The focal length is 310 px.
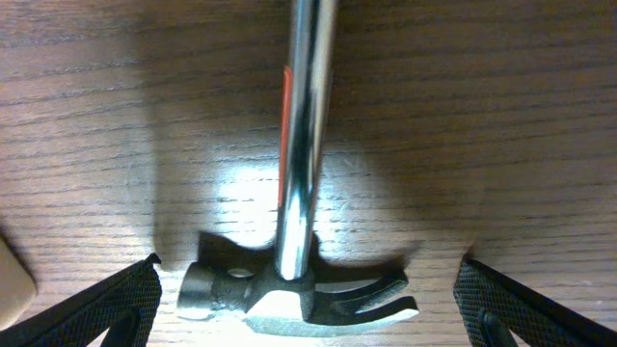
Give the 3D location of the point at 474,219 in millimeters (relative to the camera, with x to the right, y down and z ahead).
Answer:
(47, 13, 87)

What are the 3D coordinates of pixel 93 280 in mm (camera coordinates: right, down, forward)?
(-74, 38, 109)

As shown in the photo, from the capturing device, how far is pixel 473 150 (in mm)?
78

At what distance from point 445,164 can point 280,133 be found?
0.142 ft

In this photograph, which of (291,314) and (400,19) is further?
(291,314)

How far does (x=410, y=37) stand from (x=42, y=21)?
0.084 meters

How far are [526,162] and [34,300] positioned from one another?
169mm

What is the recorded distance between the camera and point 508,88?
71 millimetres

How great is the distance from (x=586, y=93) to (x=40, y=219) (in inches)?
6.03

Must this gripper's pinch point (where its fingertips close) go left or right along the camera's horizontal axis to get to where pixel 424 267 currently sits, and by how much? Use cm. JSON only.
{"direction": "right", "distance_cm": 3.7}

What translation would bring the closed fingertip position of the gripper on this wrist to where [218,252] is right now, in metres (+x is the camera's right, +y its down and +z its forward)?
(-0.027, -0.010, 0.004)

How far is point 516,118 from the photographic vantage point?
2.90 inches

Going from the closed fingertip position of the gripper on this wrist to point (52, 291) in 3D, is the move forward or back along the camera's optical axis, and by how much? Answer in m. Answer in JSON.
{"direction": "forward", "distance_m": 0.018}

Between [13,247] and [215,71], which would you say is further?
[13,247]

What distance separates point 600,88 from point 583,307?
7.2cm

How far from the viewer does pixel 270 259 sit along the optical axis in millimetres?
98

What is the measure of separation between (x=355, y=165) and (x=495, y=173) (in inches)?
1.42

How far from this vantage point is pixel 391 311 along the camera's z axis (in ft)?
0.305

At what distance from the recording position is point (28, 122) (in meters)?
0.083

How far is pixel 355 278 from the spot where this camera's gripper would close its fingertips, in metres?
0.017

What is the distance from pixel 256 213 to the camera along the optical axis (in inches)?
3.58

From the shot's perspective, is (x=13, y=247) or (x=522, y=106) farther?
(x=13, y=247)

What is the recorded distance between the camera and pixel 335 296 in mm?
98

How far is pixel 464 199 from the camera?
84mm

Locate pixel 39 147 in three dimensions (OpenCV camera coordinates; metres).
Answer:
(-0.074, -0.007, 0.086)
